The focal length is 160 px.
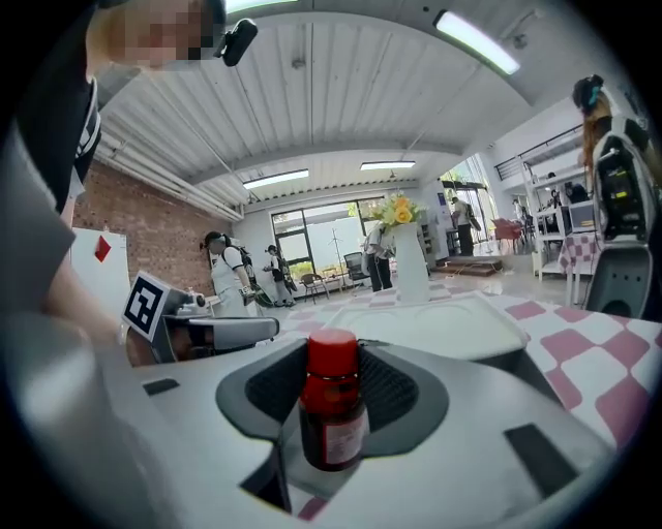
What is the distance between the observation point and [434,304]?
0.711 ft

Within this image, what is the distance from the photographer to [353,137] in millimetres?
2324

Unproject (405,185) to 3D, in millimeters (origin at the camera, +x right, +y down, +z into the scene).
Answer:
(2295, -2302, 4249)

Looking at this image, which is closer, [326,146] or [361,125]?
[361,125]

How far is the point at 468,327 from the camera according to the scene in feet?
0.45

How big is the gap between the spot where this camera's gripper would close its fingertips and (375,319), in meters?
0.15

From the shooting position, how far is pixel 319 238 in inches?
174.05

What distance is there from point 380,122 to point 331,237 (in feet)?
9.88

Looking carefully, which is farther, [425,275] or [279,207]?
[279,207]

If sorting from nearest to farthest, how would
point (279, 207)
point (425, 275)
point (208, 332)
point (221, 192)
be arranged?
point (208, 332)
point (425, 275)
point (221, 192)
point (279, 207)

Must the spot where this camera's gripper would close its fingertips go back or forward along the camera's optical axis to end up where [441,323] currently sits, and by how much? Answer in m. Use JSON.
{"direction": "forward", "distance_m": 0.058}

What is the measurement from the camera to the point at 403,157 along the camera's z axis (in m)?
3.04

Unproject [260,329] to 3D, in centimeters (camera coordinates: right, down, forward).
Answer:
(-8.7, 8.5, 17.6)

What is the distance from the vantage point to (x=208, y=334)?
144 millimetres

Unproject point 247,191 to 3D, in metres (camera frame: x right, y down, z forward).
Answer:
(-2.082, -1.743, 3.495)

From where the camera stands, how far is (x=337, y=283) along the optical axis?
4.20 meters

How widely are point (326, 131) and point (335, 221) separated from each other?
2.52 m

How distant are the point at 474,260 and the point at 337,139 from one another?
4.07 metres

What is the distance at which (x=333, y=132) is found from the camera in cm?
214.0

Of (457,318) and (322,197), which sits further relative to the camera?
(322,197)

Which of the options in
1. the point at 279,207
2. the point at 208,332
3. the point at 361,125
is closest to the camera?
the point at 208,332

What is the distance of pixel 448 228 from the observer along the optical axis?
4.23m

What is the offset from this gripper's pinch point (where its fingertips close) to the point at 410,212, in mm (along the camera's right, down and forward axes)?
(211, -178, 262)

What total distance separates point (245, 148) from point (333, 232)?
9.710 ft

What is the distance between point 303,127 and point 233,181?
6.439ft

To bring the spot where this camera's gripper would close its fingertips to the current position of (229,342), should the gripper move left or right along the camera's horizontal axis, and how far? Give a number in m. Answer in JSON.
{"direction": "left", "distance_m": 0.110}

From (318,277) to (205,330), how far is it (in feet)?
12.85
